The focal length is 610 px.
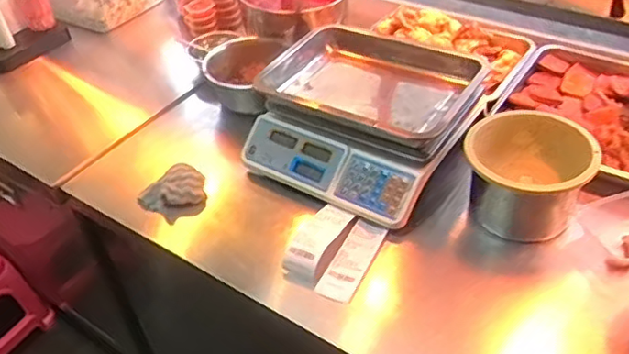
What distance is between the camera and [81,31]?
1658 mm

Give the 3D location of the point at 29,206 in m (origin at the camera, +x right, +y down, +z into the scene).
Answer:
(-0.740, 0.077, 1.583)

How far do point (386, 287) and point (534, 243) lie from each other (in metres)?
0.24

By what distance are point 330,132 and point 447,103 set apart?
22.5 centimetres

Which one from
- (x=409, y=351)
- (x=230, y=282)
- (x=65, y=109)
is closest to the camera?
(x=409, y=351)

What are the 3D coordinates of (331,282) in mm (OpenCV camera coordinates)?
(25, 159, 912)

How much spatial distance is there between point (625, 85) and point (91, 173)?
105.0 centimetres

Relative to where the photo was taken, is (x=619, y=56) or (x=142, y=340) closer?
(x=619, y=56)

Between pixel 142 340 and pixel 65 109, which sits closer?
pixel 142 340

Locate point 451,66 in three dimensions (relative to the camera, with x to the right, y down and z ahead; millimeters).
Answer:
(257, -207, 1141)

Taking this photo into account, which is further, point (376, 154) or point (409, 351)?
point (376, 154)

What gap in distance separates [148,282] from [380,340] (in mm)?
643

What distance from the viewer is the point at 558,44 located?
132.4 centimetres

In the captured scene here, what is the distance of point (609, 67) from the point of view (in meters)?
1.24

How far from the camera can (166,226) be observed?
1.04 meters

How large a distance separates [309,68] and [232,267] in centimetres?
51.3

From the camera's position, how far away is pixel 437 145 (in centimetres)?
100.5

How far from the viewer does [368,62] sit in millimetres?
1235

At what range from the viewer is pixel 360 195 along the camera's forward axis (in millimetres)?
1015

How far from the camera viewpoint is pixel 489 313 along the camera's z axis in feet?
2.96

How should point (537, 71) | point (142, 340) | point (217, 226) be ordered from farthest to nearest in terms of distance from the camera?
point (142, 340) > point (537, 71) > point (217, 226)

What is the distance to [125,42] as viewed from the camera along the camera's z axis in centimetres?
187.4

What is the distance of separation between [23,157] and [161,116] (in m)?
0.74
